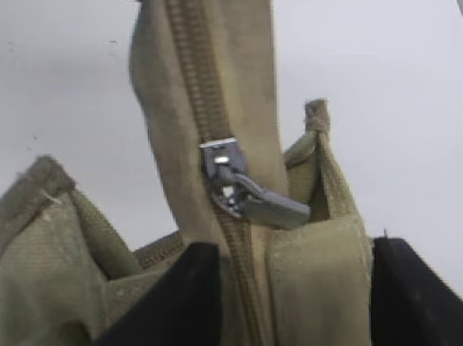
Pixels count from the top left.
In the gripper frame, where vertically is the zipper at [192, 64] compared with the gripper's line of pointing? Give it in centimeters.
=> 4.4 centimeters up.
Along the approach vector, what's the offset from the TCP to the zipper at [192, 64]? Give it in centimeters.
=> 1.8 centimeters.
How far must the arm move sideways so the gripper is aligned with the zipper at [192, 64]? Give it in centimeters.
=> 2.2 centimeters to the left.
